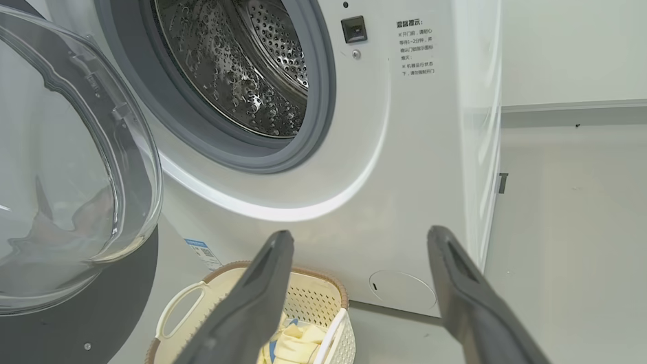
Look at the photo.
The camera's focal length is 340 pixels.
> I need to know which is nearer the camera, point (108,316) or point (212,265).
point (108,316)
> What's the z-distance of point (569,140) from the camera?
0.796 m
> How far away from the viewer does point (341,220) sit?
0.462 m
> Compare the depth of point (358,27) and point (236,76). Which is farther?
point (236,76)
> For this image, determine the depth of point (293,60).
0.723 m
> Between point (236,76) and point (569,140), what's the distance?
0.795 m
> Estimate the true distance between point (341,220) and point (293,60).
0.407 m
